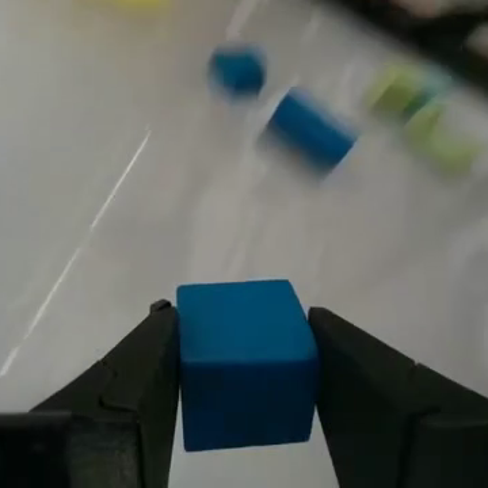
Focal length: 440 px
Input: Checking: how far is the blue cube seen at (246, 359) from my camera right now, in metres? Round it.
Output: Around 0.09 metres
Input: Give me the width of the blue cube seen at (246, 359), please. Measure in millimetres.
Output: Around 28 millimetres
